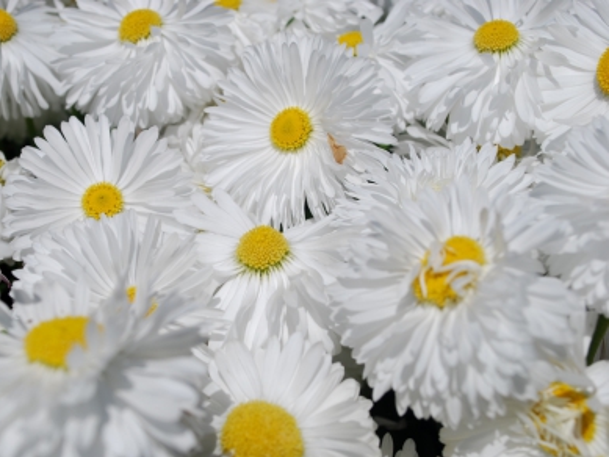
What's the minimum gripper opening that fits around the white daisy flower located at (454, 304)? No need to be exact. Approx. 7cm
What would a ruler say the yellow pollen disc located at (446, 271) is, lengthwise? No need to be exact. Approx. 2cm
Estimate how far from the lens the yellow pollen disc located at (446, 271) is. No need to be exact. Approx. 31cm
